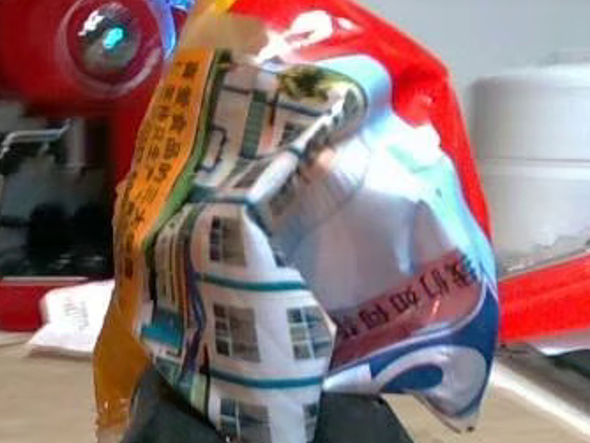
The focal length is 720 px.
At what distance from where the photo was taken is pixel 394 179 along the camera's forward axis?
2.84 inches

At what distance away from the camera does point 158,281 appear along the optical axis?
73 millimetres

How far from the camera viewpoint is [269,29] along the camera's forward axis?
0.075 meters

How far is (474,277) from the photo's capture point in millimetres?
74

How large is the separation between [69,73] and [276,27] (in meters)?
0.508

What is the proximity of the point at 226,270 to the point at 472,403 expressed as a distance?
0.105 feet

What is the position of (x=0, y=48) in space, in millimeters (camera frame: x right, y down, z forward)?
(-222, -131, 533)

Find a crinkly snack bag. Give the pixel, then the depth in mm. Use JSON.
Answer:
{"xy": [301, 240], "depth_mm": 71}

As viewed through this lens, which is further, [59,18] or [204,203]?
[59,18]

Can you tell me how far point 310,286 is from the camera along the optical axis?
7.3 cm

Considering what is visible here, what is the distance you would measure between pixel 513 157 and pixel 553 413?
28.1cm

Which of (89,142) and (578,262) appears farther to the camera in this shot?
(89,142)

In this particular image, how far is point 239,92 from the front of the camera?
0.073 m

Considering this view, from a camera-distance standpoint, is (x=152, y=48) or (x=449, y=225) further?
(x=152, y=48)

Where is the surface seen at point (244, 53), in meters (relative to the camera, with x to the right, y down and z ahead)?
(-0.005, -0.017, 0.074)

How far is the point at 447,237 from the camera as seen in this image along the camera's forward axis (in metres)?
0.073

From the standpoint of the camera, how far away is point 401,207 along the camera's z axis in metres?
0.072
